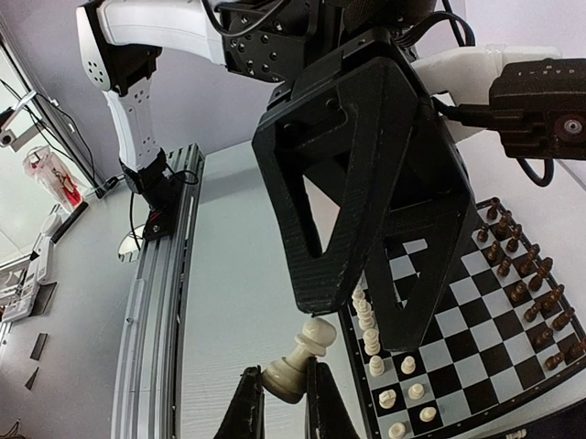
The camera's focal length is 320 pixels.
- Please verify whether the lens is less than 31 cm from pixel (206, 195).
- No
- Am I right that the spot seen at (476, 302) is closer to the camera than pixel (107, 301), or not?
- Yes
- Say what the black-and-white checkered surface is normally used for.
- Playing chess
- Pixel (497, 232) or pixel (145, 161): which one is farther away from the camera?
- In terms of distance to the camera, between pixel (497, 232) and pixel (145, 161) the larger belongs to pixel (145, 161).
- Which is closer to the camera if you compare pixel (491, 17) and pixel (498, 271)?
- In the comparison between pixel (491, 17) and pixel (498, 271), the closer to the camera is pixel (498, 271).
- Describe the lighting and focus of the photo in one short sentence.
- The scene is evenly and brightly lit, and most of it is in clear focus.
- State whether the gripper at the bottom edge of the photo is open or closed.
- Partly closed, around a white piece
